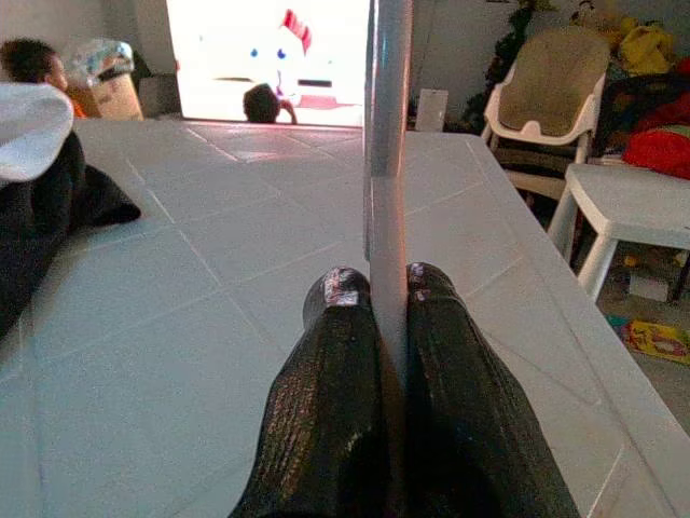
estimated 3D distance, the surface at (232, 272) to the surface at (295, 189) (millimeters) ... 162
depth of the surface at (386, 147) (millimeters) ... 90
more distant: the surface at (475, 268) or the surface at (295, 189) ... surface at (295, 189)
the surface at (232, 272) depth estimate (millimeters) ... 287
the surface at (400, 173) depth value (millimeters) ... 92
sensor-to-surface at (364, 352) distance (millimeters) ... 67
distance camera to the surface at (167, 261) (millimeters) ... 296
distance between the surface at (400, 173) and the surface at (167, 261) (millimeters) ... 244
